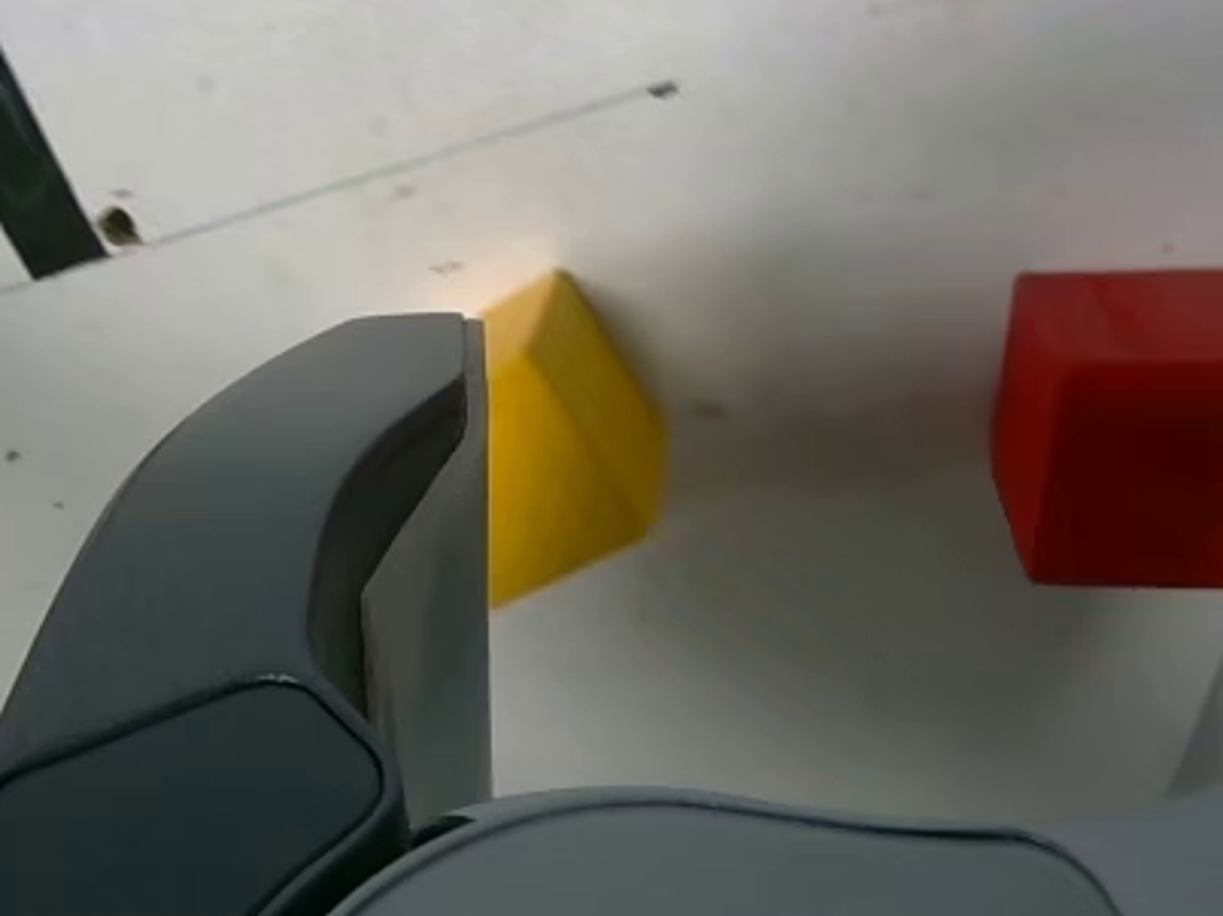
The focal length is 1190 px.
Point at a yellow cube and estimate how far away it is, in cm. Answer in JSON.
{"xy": [572, 438], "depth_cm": 19.9}
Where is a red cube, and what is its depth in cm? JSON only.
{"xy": [1166, 420], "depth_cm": 17.6}
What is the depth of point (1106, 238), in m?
0.200
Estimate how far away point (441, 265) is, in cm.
22.9
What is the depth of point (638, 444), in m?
0.220
